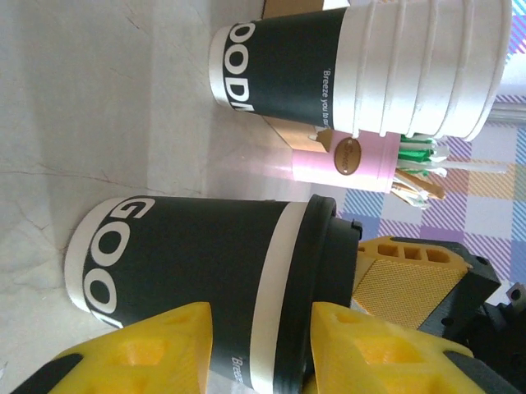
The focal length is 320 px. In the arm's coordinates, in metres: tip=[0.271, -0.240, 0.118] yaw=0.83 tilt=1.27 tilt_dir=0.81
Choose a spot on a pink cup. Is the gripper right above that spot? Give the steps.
Pink cup: at (360, 163)
Going straight down, the gripper lands at: (4, 257)
Offset right in the picture ≈ 0.420 m
Offset up in the picture ≈ -0.105 m (measured parallel to the ground, though from here the point appears above the landing spot)
Picture right, in the arm's axes = (cos(yaw), sin(yaw)) = (cos(0.83), sin(0.83)) = (0.675, 0.738)
Picture up, in the arm's axes = (-sin(yaw), cos(yaw)) = (-0.738, 0.675)
Move = offset right × picture right + offset up × picture up = 0.420 × (0.675, 0.738) + (-0.105) × (-0.738, 0.675) = (0.361, 0.239) m
New position = tip + move = (0.271, -0.240) + (0.361, 0.239) = (0.632, -0.001) m
Distance to move = √(0.361² + 0.239²) = 0.433 m
Lined up (within 0.02 m)? 0.433 ≥ 0.02, so no
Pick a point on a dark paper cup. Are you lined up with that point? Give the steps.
Dark paper cup: at (146, 256)
Going straight down, the gripper lands at: (4, 257)
Offset right in the picture ≈ 0.021 m
Offset up in the picture ≈ -0.005 m
Picture right, in the arm's axes = (cos(yaw), sin(yaw)) = (cos(0.83), sin(0.83)) = (0.675, 0.738)
Picture up, in the arm's axes = (-sin(yaw), cos(yaw)) = (-0.738, 0.675)
Move = offset right × picture right + offset up × picture up = 0.021 × (0.675, 0.738) + (-0.005) × (-0.738, 0.675) = (0.018, 0.012) m
New position = tip + move = (0.271, -0.240) + (0.018, 0.012) = (0.289, -0.228) m
Distance to move = √(0.018² + 0.012²) = 0.022 m
Lined up (within 0.02 m)? 0.022 ≥ 0.02, so no
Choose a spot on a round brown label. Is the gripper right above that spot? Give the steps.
Round brown label: at (348, 153)
Going straight down, the gripper lands at: (4, 257)
Offset right in the picture ≈ 0.423 m
Offset up in the picture ≈ -0.093 m (measured parallel to the ground, though from here the point appears above the landing spot)
Picture right, in the arm's axes = (cos(yaw), sin(yaw)) = (cos(0.83), sin(0.83)) = (0.675, 0.738)
Picture up, in the arm's axes = (-sin(yaw), cos(yaw)) = (-0.738, 0.675)
Move = offset right × picture right + offset up × picture up = 0.423 × (0.675, 0.738) + (-0.093) × (-0.738, 0.675) = (0.354, 0.249) m
New position = tip + move = (0.271, -0.240) + (0.354, 0.249) = (0.625, 0.009) m
Distance to move = √(0.354² + 0.249²) = 0.433 m
Lined up (within 0.02 m)? 0.433 ≥ 0.02, so no
